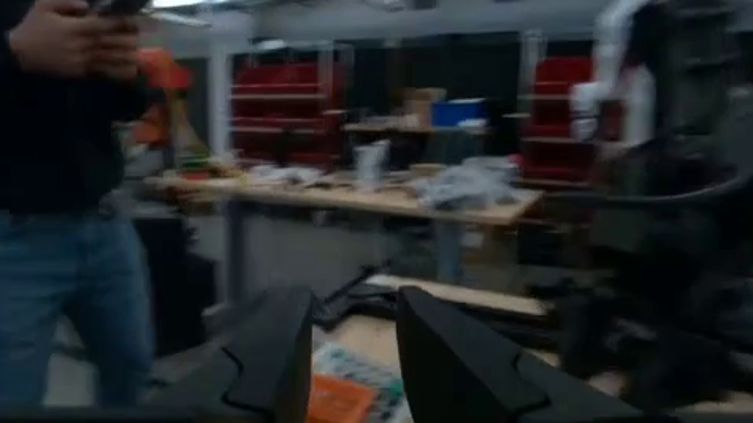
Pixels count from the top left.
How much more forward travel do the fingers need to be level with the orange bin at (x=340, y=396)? approx. 0.267 m
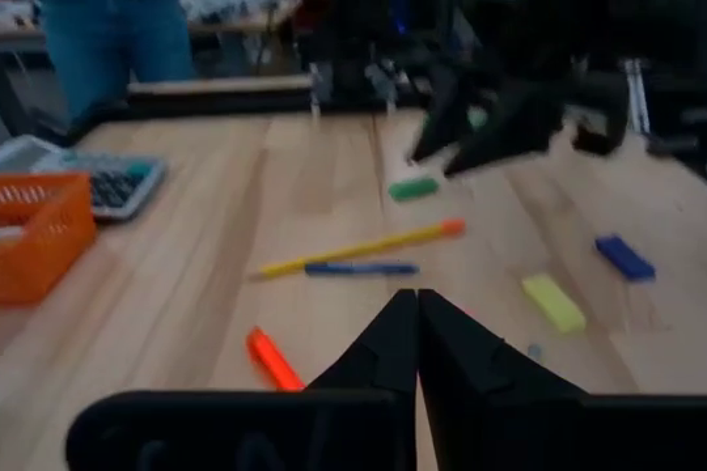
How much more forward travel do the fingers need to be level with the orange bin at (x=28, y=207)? approx. 0.255 m
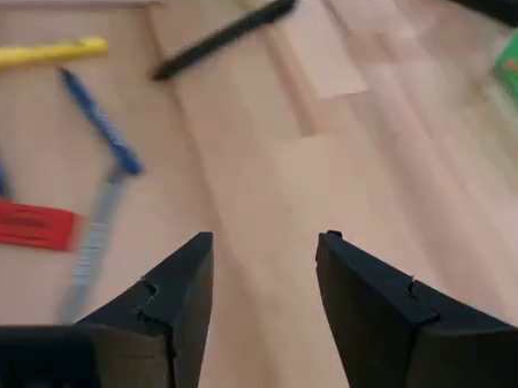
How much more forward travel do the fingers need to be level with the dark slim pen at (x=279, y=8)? approx. 0.216 m
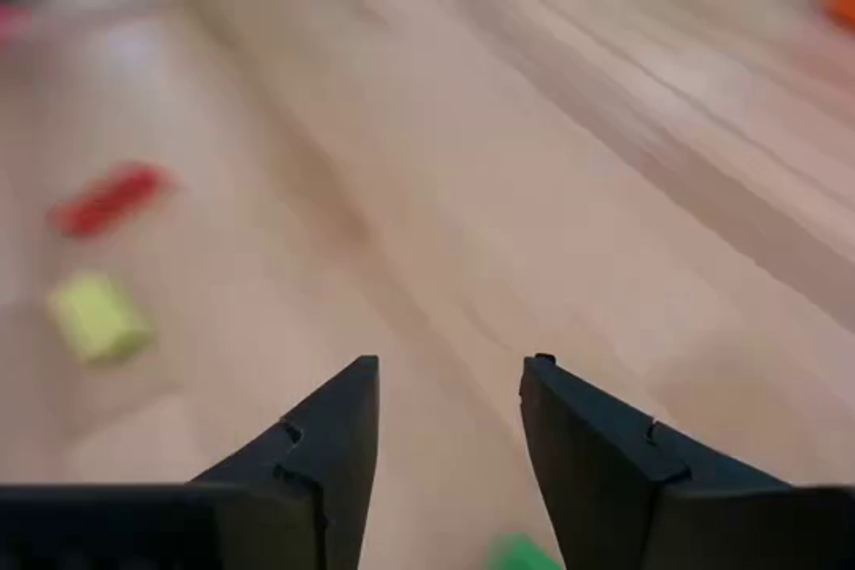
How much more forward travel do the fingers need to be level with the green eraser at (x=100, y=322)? approx. 0.091 m
